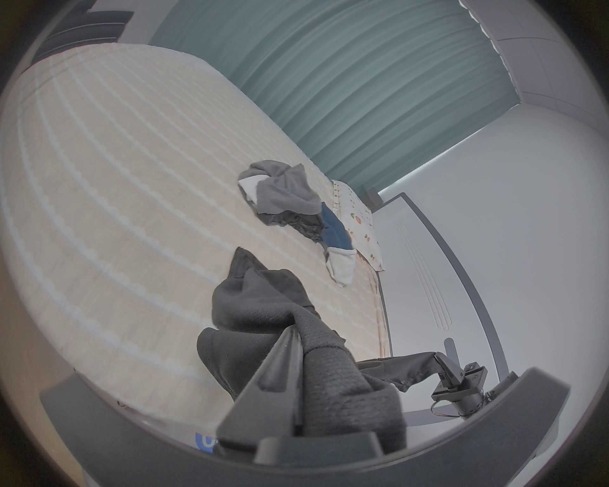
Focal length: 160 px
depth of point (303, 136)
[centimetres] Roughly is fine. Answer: Roughly 137 centimetres
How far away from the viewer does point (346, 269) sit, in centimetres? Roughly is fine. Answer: Roughly 54 centimetres
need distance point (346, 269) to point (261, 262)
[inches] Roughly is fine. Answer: Roughly 12 inches
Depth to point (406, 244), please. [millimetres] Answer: Roughly 904 millimetres
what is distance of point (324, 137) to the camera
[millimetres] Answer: Roughly 1357 millimetres
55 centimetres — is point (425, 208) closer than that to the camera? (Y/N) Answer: N
